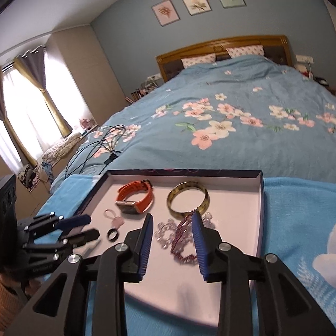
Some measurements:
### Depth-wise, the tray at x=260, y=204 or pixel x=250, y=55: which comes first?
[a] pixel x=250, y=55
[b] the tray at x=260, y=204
[b]

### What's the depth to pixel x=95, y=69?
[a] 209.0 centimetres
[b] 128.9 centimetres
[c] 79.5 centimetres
[a]

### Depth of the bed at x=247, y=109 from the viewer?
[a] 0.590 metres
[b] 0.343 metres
[a]

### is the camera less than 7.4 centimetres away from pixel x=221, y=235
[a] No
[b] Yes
[a]

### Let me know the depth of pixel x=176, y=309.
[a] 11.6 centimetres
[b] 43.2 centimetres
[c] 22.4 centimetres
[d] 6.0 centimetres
[a]

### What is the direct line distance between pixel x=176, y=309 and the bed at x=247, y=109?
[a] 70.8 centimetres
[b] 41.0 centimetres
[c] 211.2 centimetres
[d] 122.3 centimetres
[a]

